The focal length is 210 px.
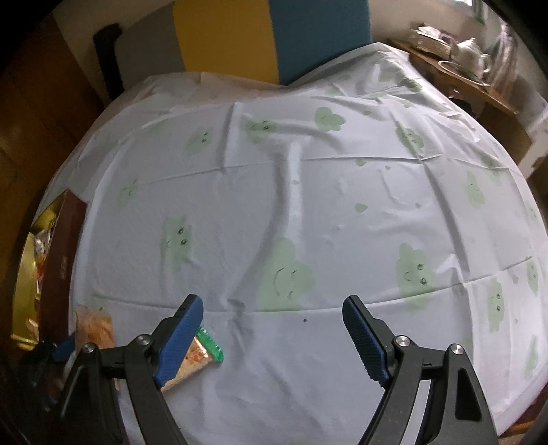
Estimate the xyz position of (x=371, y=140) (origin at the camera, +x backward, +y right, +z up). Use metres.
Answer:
(-0.231, 0.130, 0.128)

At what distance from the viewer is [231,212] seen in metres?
0.212

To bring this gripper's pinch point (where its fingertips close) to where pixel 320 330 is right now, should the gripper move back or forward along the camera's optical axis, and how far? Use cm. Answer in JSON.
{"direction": "forward", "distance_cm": 2.3}

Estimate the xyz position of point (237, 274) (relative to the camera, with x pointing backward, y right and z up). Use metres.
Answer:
(-0.182, -0.030, -0.031)

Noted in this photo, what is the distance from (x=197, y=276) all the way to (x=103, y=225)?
187 millimetres

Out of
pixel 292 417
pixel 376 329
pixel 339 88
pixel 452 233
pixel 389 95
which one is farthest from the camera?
pixel 339 88

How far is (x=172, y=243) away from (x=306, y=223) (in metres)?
0.138

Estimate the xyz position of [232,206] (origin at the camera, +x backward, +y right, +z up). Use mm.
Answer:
(-214, -41, 33)

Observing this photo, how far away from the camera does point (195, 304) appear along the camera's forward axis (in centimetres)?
10.6

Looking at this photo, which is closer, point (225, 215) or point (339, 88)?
point (225, 215)

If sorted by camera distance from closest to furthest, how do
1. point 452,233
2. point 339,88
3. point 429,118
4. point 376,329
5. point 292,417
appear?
1. point 376,329
2. point 292,417
3. point 452,233
4. point 429,118
5. point 339,88

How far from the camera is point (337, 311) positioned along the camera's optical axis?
15.7cm

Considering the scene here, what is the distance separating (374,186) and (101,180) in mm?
418

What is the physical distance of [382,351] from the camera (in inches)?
2.61

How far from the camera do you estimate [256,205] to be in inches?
8.30

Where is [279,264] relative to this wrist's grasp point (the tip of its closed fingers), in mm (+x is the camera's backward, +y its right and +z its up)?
(-52, 6, 15)

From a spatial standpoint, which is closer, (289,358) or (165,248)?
(289,358)

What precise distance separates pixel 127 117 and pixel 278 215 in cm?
57.8

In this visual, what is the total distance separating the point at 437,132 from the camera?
0.225 metres

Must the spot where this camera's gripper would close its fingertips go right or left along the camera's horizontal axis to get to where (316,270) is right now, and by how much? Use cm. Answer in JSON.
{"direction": "right", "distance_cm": 3.6}

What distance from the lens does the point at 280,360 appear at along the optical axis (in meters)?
0.145

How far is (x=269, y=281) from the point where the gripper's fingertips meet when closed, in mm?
47

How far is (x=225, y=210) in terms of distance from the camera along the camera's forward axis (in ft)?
0.702

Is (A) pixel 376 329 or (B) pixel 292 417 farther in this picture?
(B) pixel 292 417

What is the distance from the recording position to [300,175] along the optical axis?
8.66 inches

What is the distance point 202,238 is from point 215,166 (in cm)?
9.8

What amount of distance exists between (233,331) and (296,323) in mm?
52
